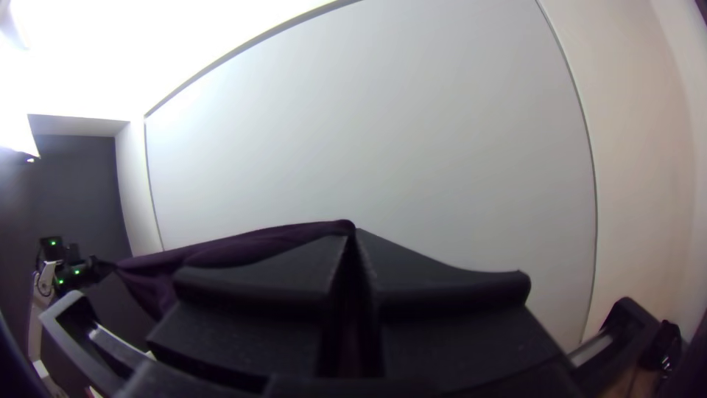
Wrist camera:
Prompt: How far apart are the point at (492, 285) and the point at (236, 80) in real space, point to point?
A: 0.985 m
B: 3.122 m
C: 0.553 m
D: 1.754 m
Response: A

Prompt: How far apart are the point at (359, 198) and the point at (289, 163) in real space, point to point?
A: 1.151 m
B: 0.533 m
C: 0.246 m
Response: C

Prompt: How far apart are the point at (244, 63) and the point at (309, 152) in real space, point to point?
A: 0.135 m
B: 0.445 m
C: 0.074 m
D: 0.245 m
Response: B

Prompt: What's the distance to the point at (289, 163) from the camera position?
A: 1.743 m
B: 0.781 m
C: 2.604 m
D: 1.167 m
Response: B

Prompt: How far is the point at (492, 285) from me, looking through this camera?
A: 0.008 m
B: 0.037 m
C: 0.004 m
D: 0.017 m
Response: B

Prompt: How far into the scene is the point at (244, 63), counting from the camera?
A: 0.204 m
B: 0.826 m
C: 0.325 m
D: 0.518 m
Response: B

